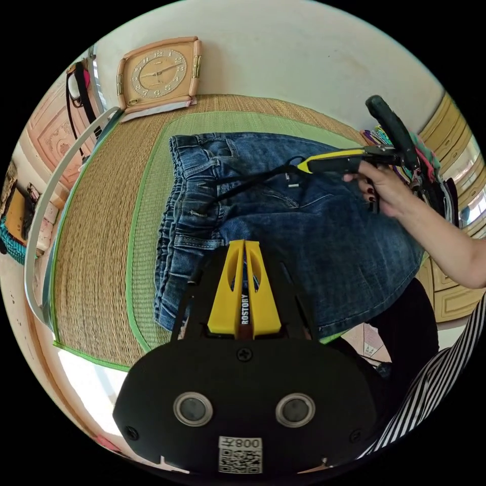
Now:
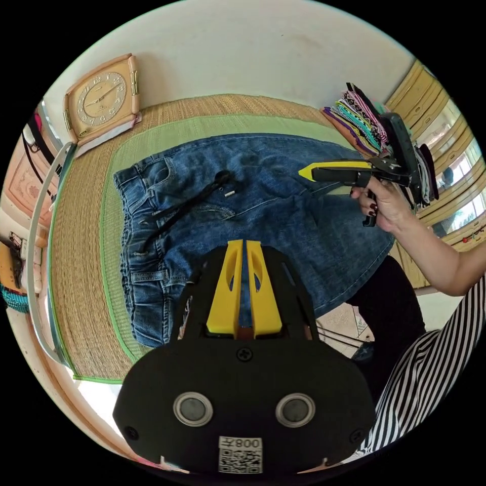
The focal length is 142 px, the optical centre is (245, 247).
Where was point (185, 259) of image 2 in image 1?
[248, 229]
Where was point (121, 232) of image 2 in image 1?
[168, 193]
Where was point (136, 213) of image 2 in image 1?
[193, 178]
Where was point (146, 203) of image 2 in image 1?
[207, 170]
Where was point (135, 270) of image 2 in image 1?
[184, 232]
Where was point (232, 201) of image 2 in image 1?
[296, 193]
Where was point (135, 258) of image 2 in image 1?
[190, 218]
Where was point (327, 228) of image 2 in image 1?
[372, 238]
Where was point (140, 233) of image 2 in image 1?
[197, 196]
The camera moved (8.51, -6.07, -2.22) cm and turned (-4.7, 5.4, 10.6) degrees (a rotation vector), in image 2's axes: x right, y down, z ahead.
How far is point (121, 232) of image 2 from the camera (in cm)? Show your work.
Match in image 1: (168, 193)
Lens distortion: too large to triangulate
Depth by eye ≈ 25.5 cm
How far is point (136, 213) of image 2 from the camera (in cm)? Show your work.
Match in image 1: (193, 178)
Lens distortion: too large to triangulate
Depth by eye ≈ 25.1 cm
